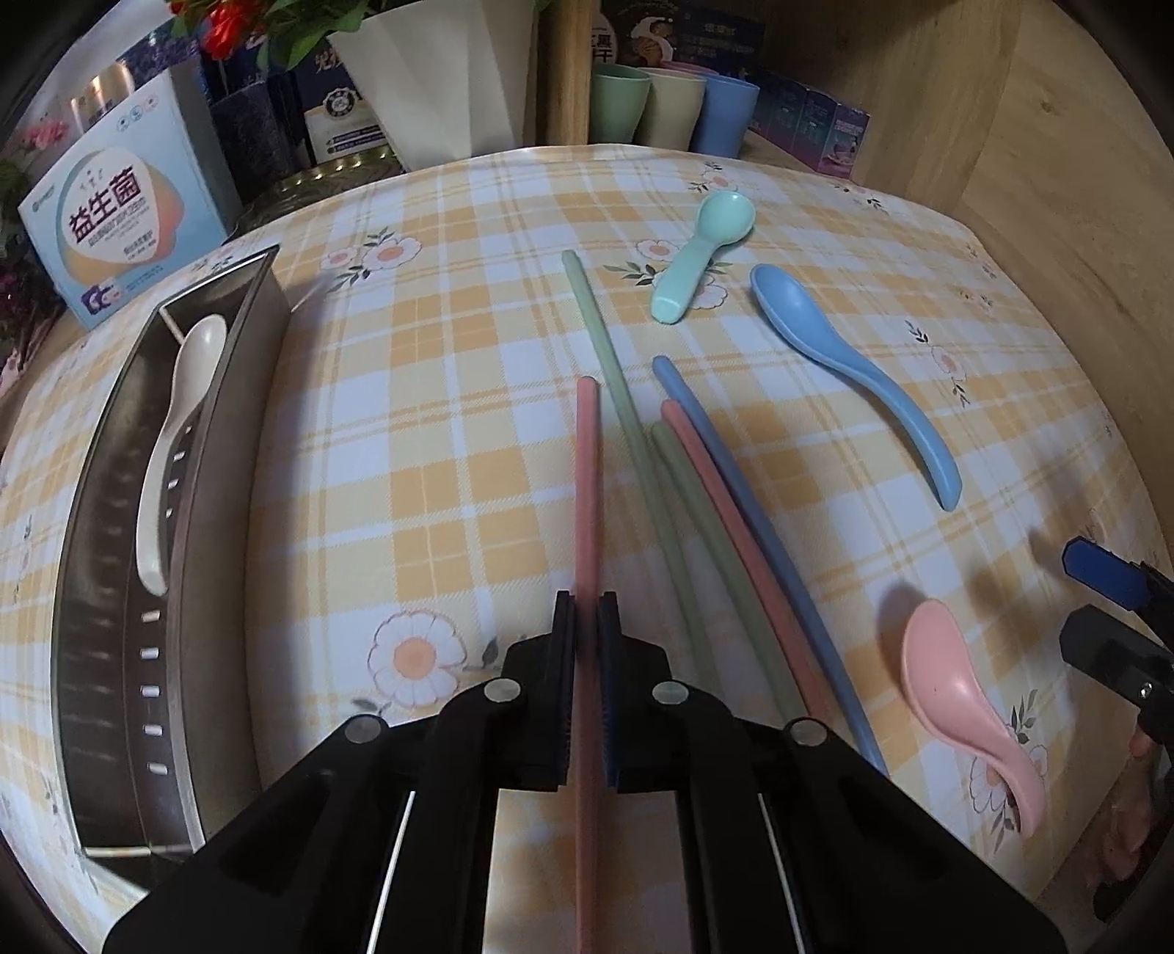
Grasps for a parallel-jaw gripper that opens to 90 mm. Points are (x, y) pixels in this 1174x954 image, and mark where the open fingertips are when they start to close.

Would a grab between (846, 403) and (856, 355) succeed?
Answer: Yes

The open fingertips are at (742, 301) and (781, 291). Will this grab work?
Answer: No

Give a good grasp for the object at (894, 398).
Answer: [[821, 404], [863, 341]]

